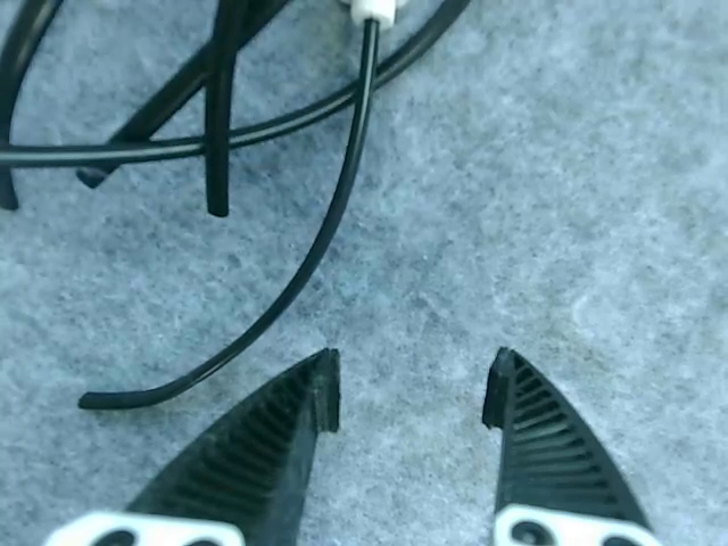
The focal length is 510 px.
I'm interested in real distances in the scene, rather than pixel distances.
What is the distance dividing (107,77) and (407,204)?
3.19 inches

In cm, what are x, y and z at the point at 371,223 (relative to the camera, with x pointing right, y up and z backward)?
(-0.1, 1.3, -13.4)

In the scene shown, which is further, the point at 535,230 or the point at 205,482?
the point at 535,230

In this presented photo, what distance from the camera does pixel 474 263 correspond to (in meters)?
0.135

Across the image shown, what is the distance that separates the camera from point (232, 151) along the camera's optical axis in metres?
0.130

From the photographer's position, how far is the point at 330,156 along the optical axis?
0.132m

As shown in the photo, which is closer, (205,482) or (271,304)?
(205,482)

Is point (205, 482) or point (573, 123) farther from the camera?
point (573, 123)

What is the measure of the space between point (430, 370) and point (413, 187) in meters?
0.049

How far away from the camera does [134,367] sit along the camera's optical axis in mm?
135

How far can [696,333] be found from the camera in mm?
138

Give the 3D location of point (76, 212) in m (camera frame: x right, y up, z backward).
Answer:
(-0.076, 0.016, -0.131)

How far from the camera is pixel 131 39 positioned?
127mm

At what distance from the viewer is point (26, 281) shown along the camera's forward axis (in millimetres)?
132

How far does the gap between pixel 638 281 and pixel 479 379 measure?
0.049 metres

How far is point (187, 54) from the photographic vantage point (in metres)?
0.128

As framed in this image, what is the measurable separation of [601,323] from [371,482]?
0.075m

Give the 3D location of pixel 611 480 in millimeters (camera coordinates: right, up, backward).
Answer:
(39, -34, -86)

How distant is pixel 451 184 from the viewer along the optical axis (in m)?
0.133

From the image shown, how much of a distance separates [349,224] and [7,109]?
3.50 inches

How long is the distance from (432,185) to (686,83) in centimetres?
7.0
